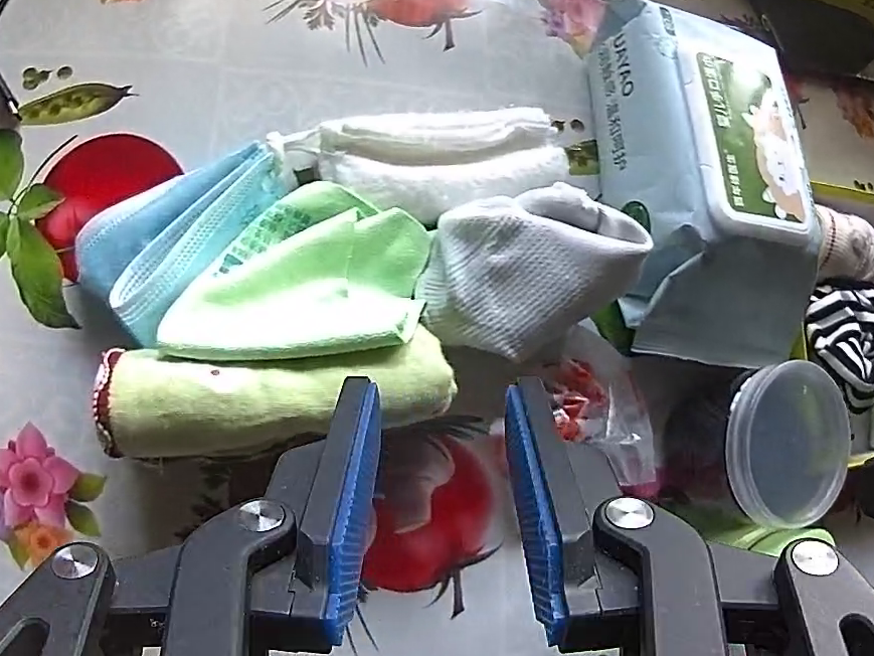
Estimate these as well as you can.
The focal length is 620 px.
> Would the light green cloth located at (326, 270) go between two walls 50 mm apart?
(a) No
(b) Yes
a
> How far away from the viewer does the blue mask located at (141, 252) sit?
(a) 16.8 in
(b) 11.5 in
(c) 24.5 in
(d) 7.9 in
d
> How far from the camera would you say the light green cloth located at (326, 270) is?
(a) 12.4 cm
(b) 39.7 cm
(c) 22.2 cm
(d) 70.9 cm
c
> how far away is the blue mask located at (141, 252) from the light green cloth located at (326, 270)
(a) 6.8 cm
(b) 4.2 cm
a
